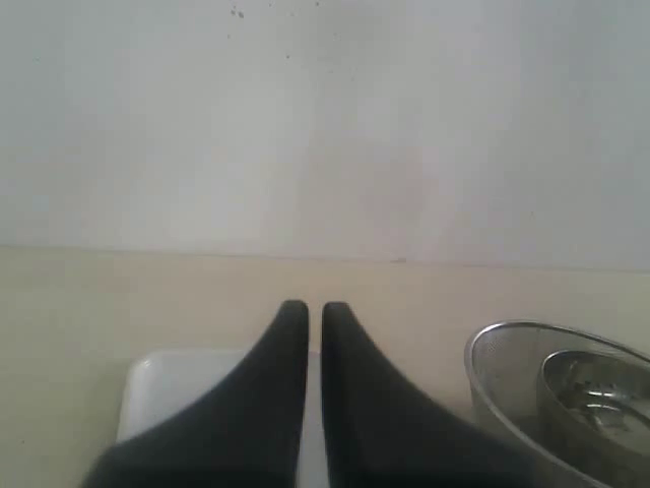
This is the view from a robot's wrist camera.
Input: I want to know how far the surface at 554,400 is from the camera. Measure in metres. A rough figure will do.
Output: Roughly 0.43m.
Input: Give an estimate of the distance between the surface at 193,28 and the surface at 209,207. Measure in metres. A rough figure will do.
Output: Roughly 0.23m.
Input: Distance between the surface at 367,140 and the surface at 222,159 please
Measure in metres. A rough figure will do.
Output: Roughly 0.20m.
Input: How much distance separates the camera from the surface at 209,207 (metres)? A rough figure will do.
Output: Roughly 0.69m.
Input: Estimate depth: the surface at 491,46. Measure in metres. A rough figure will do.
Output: Roughly 0.68m.
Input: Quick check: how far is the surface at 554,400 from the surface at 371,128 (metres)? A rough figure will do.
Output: Roughly 0.40m.
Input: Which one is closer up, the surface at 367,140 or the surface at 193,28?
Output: The surface at 193,28.
